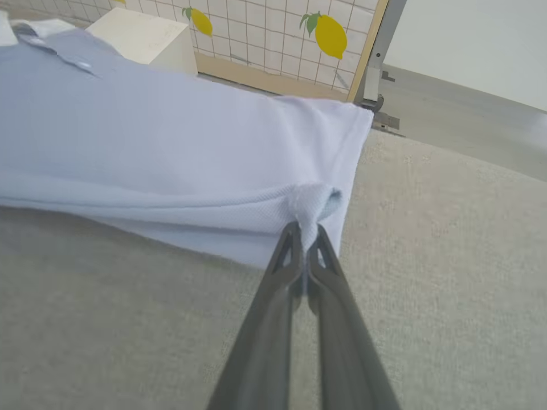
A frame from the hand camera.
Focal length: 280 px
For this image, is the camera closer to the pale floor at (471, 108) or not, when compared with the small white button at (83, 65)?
No.
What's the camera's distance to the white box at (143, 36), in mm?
Approx. 706 mm.
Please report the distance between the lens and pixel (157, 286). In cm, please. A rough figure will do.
Approx. 18 cm.
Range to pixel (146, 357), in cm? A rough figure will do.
Approx. 16 cm.
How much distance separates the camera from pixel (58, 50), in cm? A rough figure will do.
Approx. 31 cm.
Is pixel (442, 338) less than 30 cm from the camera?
Yes.
